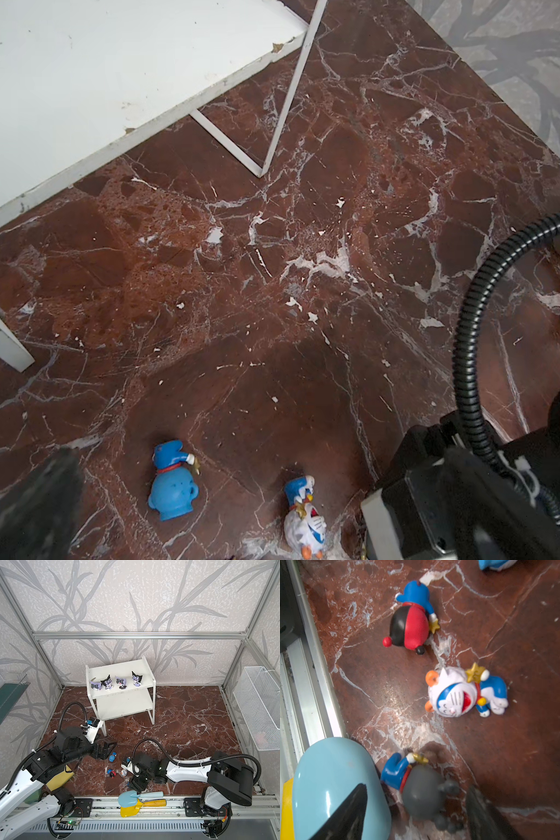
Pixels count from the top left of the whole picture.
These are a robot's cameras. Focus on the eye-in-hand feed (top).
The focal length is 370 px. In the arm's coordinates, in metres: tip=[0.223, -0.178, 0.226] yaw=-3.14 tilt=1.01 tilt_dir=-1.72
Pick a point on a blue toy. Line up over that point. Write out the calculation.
Blue toy: pixel (173, 486)
Where the gripper would land: (193, 482)
Offset right in the picture: about -0.014 m
Offset up in the picture: about -0.003 m
Picture right, in the arm's axes = (cos(yaw), sin(yaw)) = (cos(-3.14), sin(-3.14)) = (-1.000, -0.002)
Picture up, in the arm's axes = (-sin(yaw), cos(yaw)) = (0.002, -1.000)
Move = offset right * picture right + offset up * picture up = -0.014 * (-1.000, -0.002) + (-0.003) * (0.002, -1.000) = (0.014, 0.003) m
New position = tip + move = (0.223, -0.178) + (0.014, 0.003) = (0.237, -0.175) m
Distance to move = sqrt(0.014^2 + 0.003^2) = 0.014 m
Lined up to begin with (within 0.02 m)? 0.014 < 0.02, so yes
